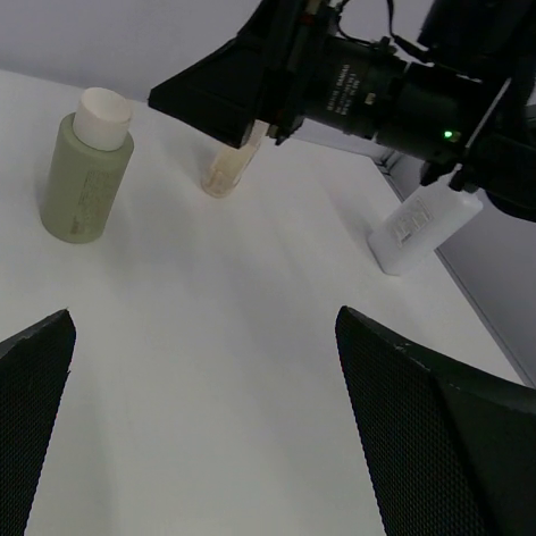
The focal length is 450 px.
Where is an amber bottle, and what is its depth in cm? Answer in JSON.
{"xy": [228, 173], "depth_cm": 60.4}
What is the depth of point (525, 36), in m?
0.246
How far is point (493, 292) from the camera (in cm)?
81.9
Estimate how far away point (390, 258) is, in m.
0.690
